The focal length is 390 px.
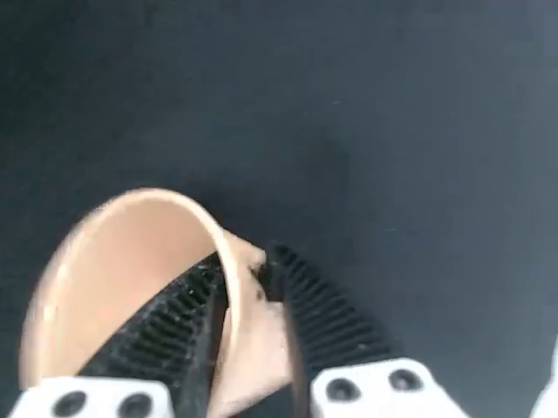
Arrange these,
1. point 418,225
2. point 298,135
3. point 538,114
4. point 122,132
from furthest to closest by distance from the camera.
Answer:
point 538,114, point 418,225, point 298,135, point 122,132

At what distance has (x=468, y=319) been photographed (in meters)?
0.299

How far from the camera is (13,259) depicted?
14.5cm

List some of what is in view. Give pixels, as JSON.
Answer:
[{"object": "paper cup", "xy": [112, 262]}]

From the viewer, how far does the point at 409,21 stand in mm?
244

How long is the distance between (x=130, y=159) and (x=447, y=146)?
0.212 m

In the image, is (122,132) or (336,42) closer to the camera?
(122,132)

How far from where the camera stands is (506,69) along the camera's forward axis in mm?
306

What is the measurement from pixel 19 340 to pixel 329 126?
171 mm

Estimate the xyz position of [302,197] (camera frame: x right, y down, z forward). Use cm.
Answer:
(1.5, -0.4, 21.1)

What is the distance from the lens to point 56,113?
0.148 m

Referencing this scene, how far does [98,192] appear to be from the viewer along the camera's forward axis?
6.19 inches

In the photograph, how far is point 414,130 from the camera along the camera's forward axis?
0.837 ft

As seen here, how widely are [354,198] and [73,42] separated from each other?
158 millimetres

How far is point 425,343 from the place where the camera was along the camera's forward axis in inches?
10.76

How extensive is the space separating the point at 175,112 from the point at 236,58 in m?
0.040

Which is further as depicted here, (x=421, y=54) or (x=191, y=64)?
(x=421, y=54)

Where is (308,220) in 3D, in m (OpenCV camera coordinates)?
(0.019, 0.009, 0.214)
